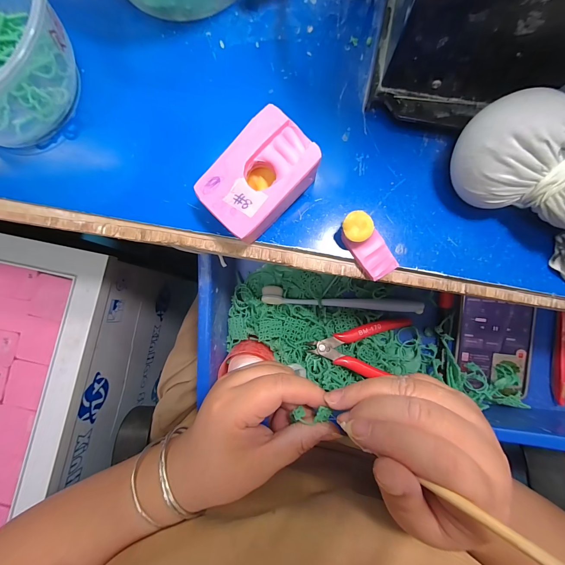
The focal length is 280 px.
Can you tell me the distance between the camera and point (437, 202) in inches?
7.60

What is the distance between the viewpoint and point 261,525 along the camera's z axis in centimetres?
19.0

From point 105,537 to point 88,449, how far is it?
0.899 ft

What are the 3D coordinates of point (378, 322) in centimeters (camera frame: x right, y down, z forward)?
(10.9, 4.6, 32.0)

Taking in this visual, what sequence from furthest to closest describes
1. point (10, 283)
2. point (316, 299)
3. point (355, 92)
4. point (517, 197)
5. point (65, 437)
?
point (10, 283), point (65, 437), point (316, 299), point (355, 92), point (517, 197)

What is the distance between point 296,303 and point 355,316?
7.3 centimetres

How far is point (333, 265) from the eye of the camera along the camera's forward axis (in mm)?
196

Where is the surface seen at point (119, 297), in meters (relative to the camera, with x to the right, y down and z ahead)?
(-0.233, 0.021, 0.399)

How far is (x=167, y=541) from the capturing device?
0.17m

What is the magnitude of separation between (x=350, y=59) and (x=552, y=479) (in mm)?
468

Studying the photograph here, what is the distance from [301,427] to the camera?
177 mm

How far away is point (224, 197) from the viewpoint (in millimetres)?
168

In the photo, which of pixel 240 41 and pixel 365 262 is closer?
pixel 365 262

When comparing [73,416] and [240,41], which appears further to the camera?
[73,416]

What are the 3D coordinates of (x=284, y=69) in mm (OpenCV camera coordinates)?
(1, -156, 205)

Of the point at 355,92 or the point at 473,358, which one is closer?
the point at 355,92

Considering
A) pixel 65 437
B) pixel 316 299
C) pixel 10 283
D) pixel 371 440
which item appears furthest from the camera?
pixel 10 283

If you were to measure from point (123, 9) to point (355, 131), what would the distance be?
0.20m

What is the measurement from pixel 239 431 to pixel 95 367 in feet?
1.02

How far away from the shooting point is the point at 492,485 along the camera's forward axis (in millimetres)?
122

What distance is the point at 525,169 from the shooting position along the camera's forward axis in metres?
0.15

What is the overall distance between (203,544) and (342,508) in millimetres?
95

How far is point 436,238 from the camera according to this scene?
19.1cm
